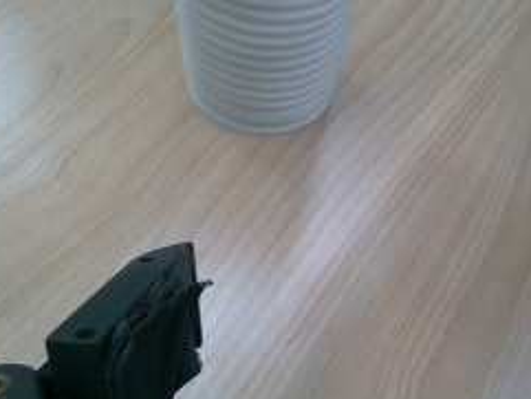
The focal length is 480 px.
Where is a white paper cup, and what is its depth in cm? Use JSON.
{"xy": [263, 45], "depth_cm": 17.7}
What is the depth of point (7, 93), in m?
0.209
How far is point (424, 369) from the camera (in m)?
0.179
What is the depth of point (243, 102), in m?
0.204
